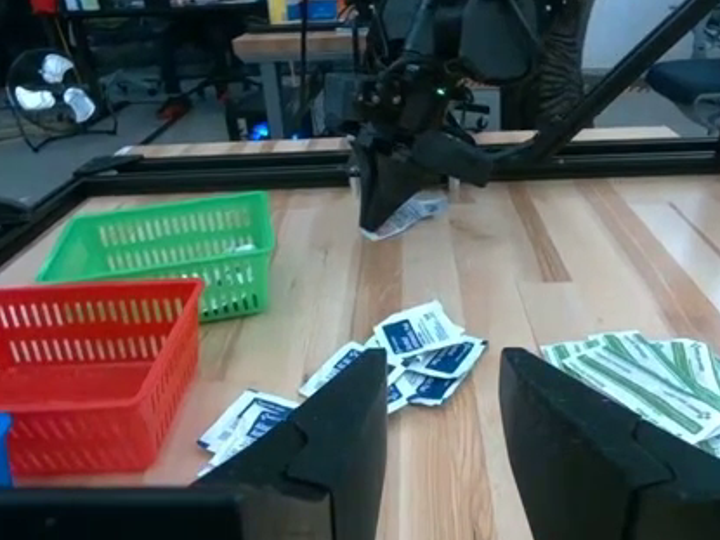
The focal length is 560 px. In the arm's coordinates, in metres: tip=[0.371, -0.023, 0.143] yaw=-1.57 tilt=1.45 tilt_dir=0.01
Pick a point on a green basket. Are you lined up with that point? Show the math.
Green basket: at (202, 238)
Going straight down, the gripper lands: below the picture
Gap right in the picture ~ -0.182 m
Gap up in the picture ~ 0.348 m
Picture right, in the arm's axes = (cos(yaw), sin(yaw)) = (cos(-1.57), sin(-1.57)) = (0.001, -1.000)
Picture up, in the arm's axes = (-sin(yaw), cos(yaw)) = (1.000, 0.001)
Move = gap right * picture right + gap up * picture up = -0.182 * (0.001, -1.000) + 0.348 * (1.000, 0.001) = (0.348, 0.182) m
Target = tip + move = (0.371, -0.023) + (0.348, 0.182) = (0.719, 0.159) m
Distance to move = sqrt(0.348**2 + 0.182**2) = 0.393 m
Lined up (within 0.02 m)? 0.393 >= 0.02, so no
